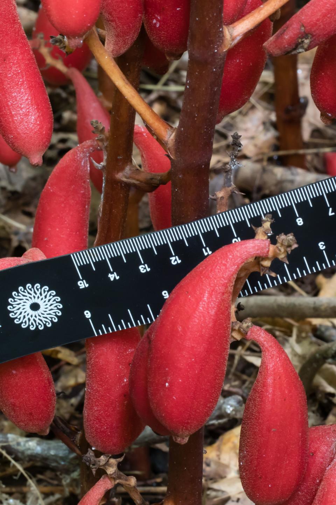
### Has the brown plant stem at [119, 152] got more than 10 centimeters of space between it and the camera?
yes

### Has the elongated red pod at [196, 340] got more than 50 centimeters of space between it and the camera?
no

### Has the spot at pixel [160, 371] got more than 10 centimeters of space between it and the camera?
yes

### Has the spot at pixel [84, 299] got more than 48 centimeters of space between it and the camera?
no

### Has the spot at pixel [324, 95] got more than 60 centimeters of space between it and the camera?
no

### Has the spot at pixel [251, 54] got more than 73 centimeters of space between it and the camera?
no

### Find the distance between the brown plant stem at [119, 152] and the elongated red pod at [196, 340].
around 8.0 centimeters

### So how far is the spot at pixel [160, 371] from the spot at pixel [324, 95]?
around 10.2 centimeters

